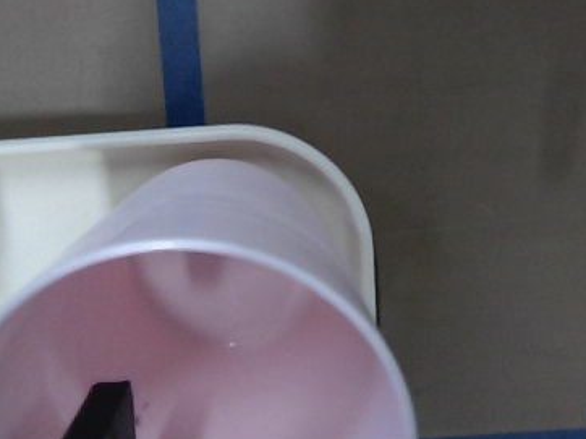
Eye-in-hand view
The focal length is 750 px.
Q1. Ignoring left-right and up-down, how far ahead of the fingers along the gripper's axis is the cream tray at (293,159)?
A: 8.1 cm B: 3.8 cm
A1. B

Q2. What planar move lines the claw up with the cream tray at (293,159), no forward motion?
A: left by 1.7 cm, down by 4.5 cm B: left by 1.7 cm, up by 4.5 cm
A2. B

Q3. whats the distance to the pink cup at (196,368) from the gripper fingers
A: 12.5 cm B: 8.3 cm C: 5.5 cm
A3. C

